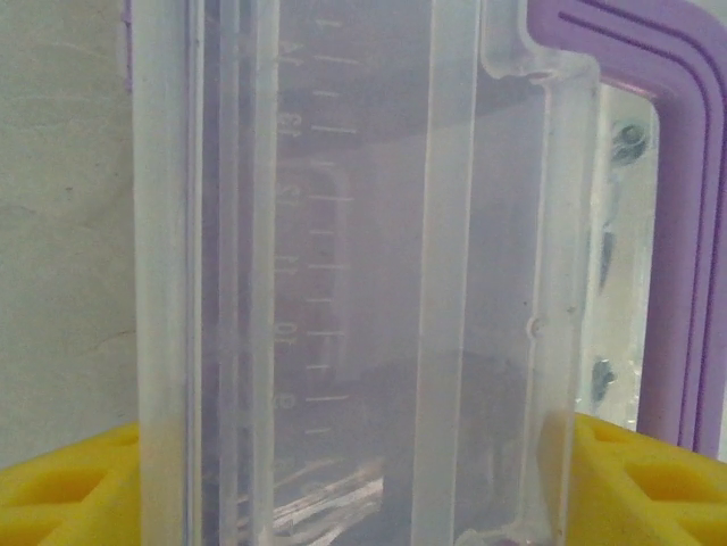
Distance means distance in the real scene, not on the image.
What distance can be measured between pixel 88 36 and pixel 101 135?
35 millimetres

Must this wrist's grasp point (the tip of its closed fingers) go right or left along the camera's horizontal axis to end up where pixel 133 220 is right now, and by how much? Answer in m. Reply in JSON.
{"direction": "left", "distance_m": 0.088}

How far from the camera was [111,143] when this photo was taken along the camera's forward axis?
0.545 feet

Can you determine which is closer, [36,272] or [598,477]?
[598,477]

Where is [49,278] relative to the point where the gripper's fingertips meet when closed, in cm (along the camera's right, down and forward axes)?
(-11.3, -3.4, 6.8)

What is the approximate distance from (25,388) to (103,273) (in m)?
0.05

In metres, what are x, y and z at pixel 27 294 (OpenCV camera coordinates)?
(-0.118, 0.007, 0.158)

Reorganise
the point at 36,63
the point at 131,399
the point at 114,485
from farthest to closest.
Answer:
the point at 131,399 → the point at 36,63 → the point at 114,485

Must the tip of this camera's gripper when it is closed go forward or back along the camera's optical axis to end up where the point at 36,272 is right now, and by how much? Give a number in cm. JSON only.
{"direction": "forward", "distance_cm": 6.6}

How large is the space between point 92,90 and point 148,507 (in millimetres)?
150

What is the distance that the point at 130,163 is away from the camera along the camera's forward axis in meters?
0.17

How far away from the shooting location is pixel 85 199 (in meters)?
0.16

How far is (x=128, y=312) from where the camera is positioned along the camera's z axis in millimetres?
175

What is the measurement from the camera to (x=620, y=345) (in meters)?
0.36

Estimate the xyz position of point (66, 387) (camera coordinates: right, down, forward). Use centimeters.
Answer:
(-10.9, 4.2, 16.6)

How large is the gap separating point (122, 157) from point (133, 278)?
4.6 centimetres

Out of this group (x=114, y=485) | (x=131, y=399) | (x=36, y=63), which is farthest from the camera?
(x=131, y=399)

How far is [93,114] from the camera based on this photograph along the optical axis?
16.2cm

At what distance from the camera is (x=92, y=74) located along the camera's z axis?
0.16 metres

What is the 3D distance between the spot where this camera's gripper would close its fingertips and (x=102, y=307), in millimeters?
127

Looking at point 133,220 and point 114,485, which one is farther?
point 133,220

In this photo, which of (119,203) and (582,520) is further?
(119,203)

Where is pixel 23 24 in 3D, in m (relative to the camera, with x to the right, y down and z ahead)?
(-0.113, -0.085, 0.150)

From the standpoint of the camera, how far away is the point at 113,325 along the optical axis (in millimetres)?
172

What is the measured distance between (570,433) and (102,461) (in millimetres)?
80

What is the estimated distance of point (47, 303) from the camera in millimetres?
161
